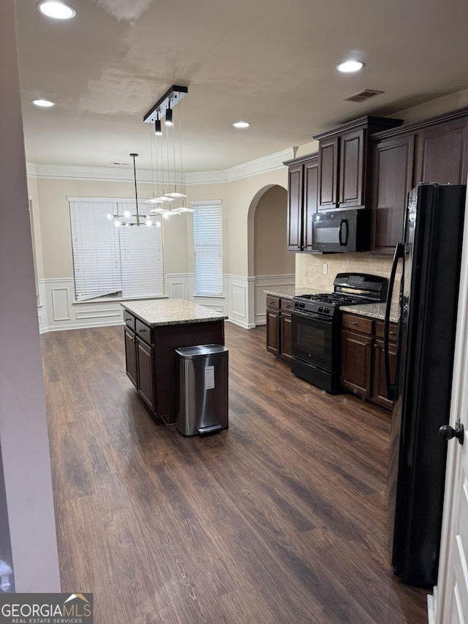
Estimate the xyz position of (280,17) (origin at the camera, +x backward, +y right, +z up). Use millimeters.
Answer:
(-2299, 253, 1599)

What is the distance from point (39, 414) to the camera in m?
0.90

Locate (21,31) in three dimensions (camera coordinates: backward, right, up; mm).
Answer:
(-2410, -1211, 1601)

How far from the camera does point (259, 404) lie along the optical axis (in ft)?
13.5

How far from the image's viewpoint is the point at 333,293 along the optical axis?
4934 millimetres

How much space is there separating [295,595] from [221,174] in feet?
22.9

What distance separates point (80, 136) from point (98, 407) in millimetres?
3224

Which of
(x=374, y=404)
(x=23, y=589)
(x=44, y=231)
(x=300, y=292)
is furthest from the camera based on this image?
(x=44, y=231)

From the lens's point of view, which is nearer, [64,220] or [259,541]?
[259,541]

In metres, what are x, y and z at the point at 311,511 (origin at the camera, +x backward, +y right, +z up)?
(-2.46, 0.45, -1.16)

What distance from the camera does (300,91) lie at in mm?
3508

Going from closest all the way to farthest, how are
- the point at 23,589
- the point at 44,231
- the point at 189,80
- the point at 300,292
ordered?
the point at 23,589
the point at 189,80
the point at 300,292
the point at 44,231

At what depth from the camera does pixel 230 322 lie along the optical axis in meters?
8.02

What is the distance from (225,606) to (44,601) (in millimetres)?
1091

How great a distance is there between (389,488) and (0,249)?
86.2 inches

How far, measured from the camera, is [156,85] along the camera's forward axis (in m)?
3.34

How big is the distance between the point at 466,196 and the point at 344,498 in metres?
1.87

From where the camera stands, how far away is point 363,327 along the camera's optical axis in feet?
12.6

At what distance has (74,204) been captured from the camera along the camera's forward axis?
7336 millimetres

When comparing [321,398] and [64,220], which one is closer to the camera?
[321,398]

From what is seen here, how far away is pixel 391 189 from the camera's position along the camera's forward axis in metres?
3.93

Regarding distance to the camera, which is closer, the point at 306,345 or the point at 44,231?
the point at 306,345

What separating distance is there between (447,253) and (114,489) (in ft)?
7.74
